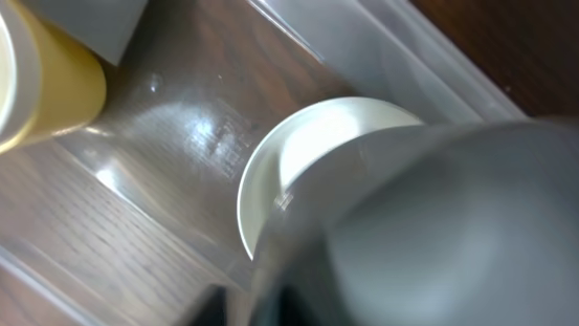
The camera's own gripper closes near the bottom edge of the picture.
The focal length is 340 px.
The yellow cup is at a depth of 13.2 cm.
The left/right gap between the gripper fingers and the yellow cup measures 8.9 cm left.
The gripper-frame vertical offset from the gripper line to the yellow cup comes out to 5.0 cm up.
